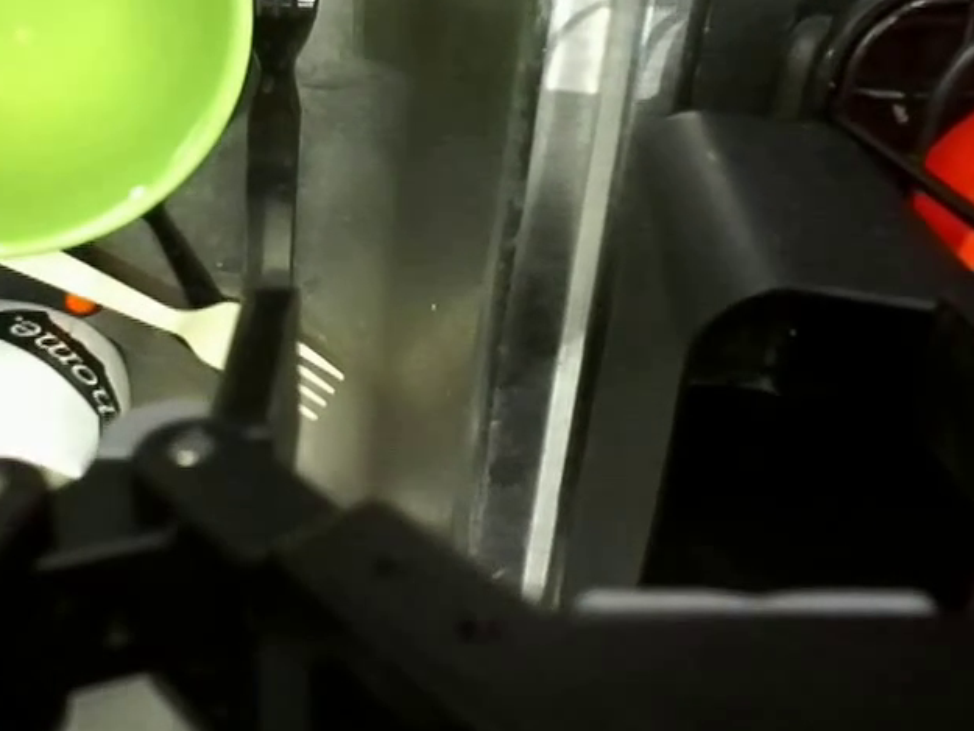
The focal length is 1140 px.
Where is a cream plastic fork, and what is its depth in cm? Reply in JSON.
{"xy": [204, 328], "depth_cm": 44.2}
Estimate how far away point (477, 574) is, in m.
0.090
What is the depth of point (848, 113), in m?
0.262
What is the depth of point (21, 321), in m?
0.411
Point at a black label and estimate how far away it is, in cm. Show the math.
Position in the image: (24, 328)
Edges: (1, 310), (119, 404)
Span in the image = √((119 - 1)² + (404 - 310)²) = 151 px
Real span ≈ 5.6 cm
Depth = focal length × real span / span in the image = 1140 × 5.6 / 151 = 42.3 cm
